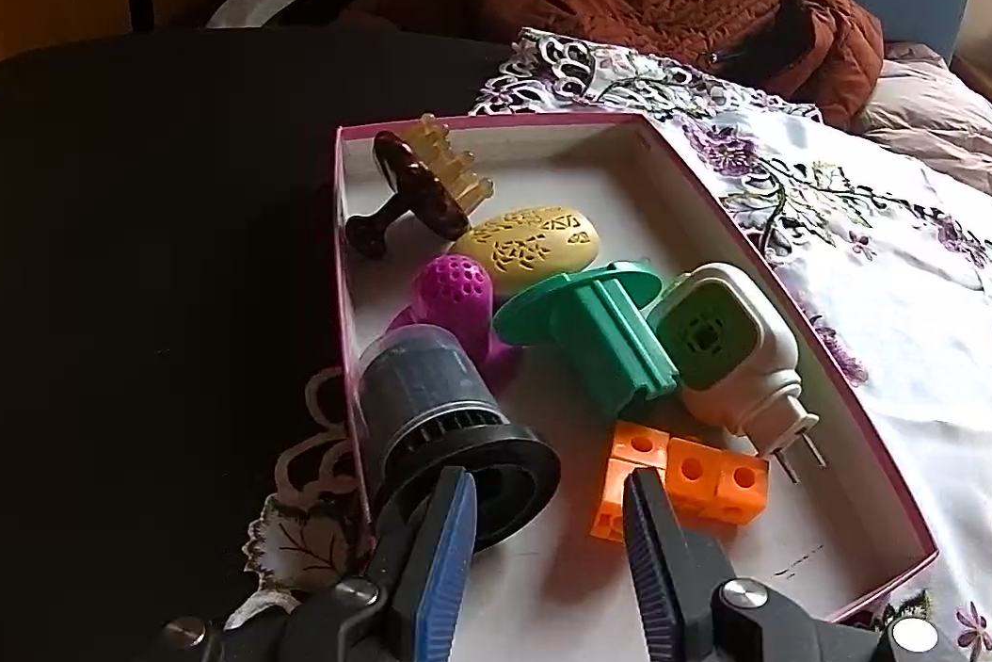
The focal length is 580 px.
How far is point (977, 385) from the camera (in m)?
0.290
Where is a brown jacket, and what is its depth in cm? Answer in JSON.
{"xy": [655, 1], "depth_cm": 71.8}
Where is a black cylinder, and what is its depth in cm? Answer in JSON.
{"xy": [448, 414], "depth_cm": 16.5}
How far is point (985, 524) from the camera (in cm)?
21.9
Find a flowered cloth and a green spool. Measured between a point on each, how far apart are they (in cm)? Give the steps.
Flowered cloth: at (937, 350), depth ≈ 30.2 cm
Green spool: at (599, 340), depth ≈ 21.3 cm
Difference across the image ≈ 22.4 cm
Depth difference = 30.2 - 21.3 = 8.9 cm
Straight-line distance = √(difference across the image² + depth difference²) = √(22.4² + 8.9²) = 24.1 cm
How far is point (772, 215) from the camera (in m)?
0.354
